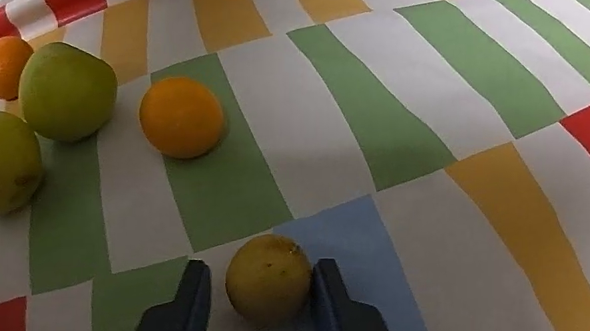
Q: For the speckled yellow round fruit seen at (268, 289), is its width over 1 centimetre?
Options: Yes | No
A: Yes
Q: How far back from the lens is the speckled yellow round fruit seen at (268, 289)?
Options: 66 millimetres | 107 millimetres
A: 107 millimetres
